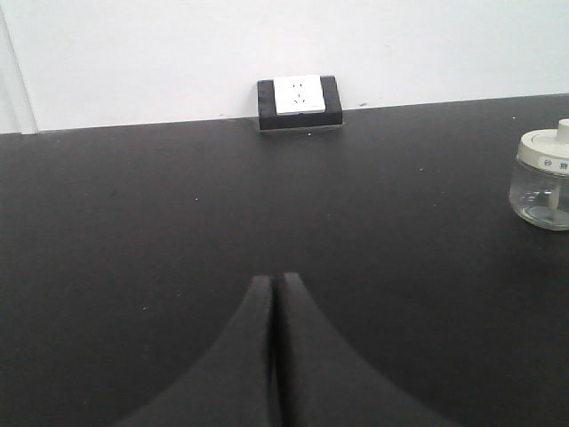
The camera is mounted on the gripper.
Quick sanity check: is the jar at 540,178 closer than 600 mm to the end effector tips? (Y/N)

Y.

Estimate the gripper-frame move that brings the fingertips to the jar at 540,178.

248 mm to the right; 63 mm down; 275 mm forward.

